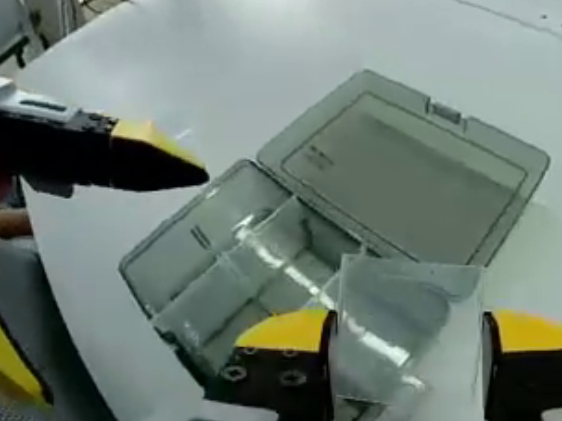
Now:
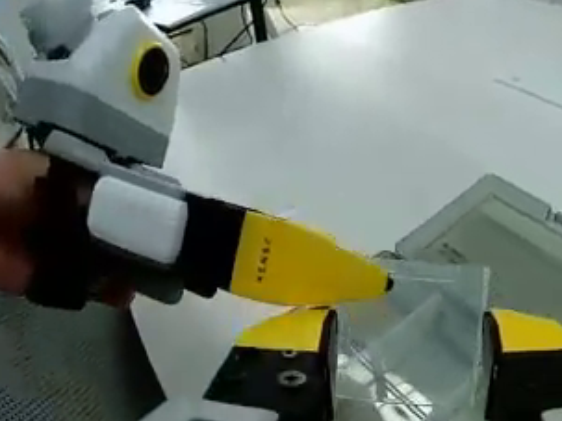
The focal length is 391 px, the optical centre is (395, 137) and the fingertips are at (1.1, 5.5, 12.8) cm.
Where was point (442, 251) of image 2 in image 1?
[309, 155]
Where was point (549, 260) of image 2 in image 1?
[437, 158]
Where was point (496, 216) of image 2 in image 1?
[378, 114]
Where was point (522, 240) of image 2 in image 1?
[407, 138]
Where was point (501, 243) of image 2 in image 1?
[380, 143]
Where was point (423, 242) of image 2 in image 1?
[289, 147]
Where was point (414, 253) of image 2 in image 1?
[278, 160]
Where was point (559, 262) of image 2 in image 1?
[448, 160]
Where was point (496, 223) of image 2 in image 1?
[378, 122]
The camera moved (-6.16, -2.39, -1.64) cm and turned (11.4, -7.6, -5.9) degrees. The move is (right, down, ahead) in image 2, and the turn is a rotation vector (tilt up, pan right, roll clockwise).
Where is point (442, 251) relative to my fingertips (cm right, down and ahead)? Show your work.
Match in image 1: (309, 155)
Lens distortion: small
Without the rotation = (309, 155) rotated by (-11.4, 7.6, 5.9) degrees = (355, 227)
Shift in x = 355 - 442 = -87 px
Pixels from centre = 355 - 395 = -40 px
Depth = (focal length * move right - pixels from centre * move ahead) / shift = (391 * (-6.16) - (-40) * (-1.64)) / (-87) = (-2408.56 - 65.6) / (-87) = -2474.16 / (-87) = 28.4 cm
Right of the camera ~ 3.6 cm
Down from the camera ~ 8.6 cm
From the fingertips = (right, down, depth) - fingertips = (3.6, 8.6, 28.4) - (1.1, 5.5, 12.8) = (2.5, 3.1, 15.6) cm
Between the fingers? no
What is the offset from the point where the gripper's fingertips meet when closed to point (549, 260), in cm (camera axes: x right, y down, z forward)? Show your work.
Match in image 1: (437, 158)
Lens distortion: too large to triangulate
Depth by eye ~ 26.6 cm
Right of the camera ~ 11.6 cm
Down from the camera ~ 9.2 cm
From the fingertips = (right, down, depth) - fingertips = (11.6, 9.2, 26.6) - (1.1, 5.5, 12.8) = (10.5, 3.7, 13.8) cm
Between the fingers? no
